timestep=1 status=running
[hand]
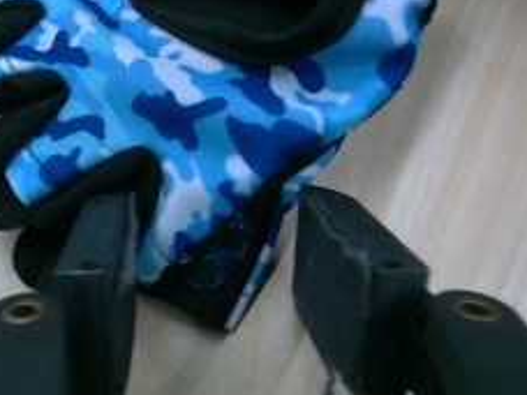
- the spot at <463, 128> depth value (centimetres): 14.3
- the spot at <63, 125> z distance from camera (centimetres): 9.5
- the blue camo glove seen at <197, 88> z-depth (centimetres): 9.5
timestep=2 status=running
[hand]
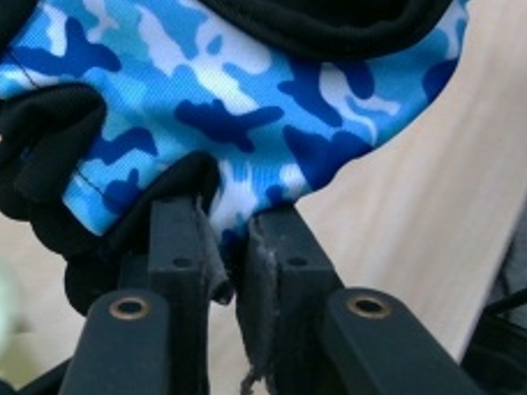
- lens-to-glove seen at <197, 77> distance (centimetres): 8.8
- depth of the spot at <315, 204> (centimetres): 23.4
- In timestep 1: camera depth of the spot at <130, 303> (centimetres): 7.8
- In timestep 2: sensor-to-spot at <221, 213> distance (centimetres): 9.4
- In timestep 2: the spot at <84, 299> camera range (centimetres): 9.5
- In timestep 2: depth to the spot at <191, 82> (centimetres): 8.8
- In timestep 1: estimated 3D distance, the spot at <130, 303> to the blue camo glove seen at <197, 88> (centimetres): 4.2
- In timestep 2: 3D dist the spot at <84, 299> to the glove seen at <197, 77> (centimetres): 4.8
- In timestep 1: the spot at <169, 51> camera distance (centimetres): 10.0
